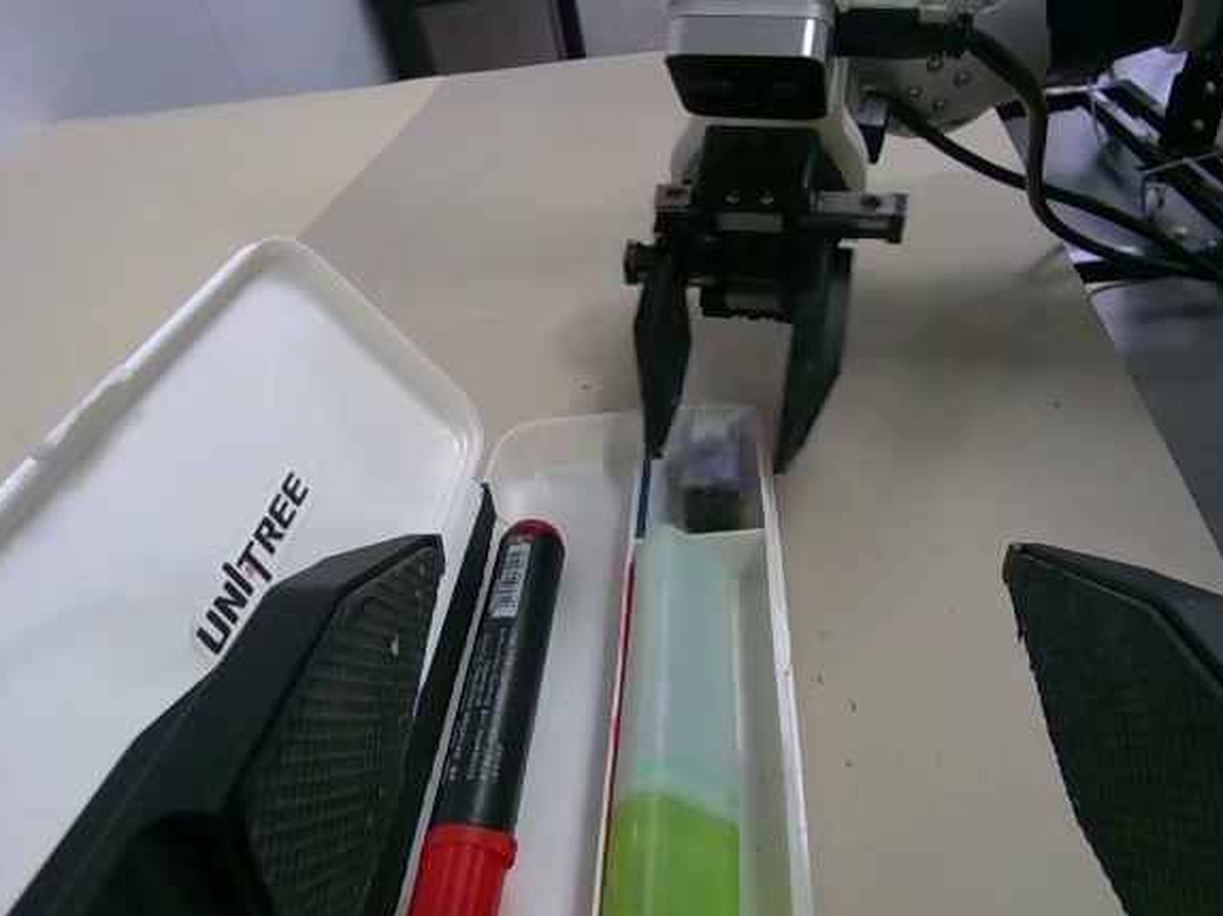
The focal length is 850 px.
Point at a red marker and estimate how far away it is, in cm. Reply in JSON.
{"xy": [469, 842], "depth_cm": 17.2}
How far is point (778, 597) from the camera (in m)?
0.22
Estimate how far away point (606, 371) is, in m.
0.32
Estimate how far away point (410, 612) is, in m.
0.09
